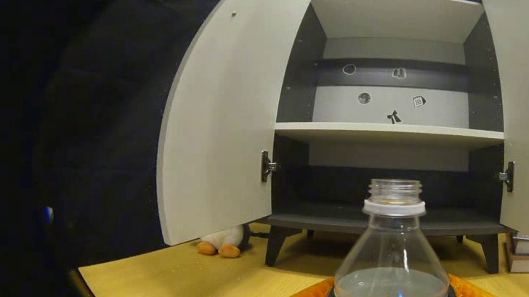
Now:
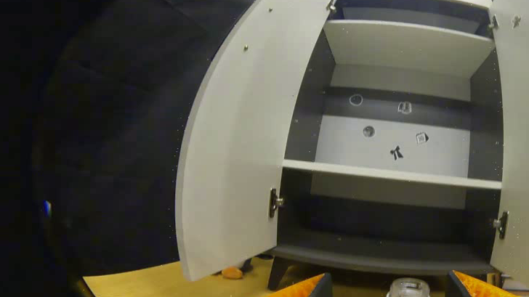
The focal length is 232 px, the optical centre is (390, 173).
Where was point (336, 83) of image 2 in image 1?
[328, 55]
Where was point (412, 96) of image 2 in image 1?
[406, 63]
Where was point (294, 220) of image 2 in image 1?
[291, 191]
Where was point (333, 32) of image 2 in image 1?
[321, 6]
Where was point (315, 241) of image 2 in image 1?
[314, 211]
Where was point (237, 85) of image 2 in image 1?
[225, 45]
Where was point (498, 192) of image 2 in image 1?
[502, 143]
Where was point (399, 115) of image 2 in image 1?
[394, 81]
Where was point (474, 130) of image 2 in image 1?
[472, 92]
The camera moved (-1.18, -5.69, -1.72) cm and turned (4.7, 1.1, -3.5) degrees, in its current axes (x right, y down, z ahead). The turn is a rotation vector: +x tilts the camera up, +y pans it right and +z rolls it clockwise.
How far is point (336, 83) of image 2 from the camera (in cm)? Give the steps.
Match in image 1: (328, 55)
Lens distortion: too large to triangulate
Depth ≈ 70.1 cm
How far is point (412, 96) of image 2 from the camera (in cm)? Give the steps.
Match in image 1: (406, 63)
Lens distortion: too large to triangulate
Depth ≈ 71.0 cm
